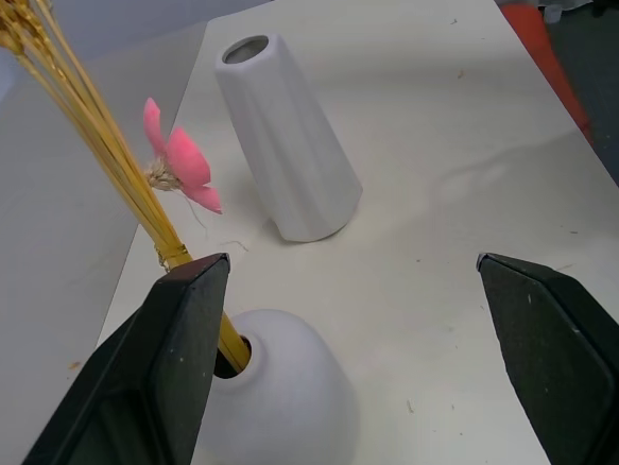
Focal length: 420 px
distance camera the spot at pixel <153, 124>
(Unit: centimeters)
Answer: 14 cm.
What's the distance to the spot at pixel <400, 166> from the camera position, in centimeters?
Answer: 34 cm.
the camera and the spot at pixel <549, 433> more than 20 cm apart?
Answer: No.
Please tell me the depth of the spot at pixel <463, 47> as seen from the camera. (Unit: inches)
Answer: 16 in.
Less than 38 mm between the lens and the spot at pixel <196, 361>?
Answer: No.
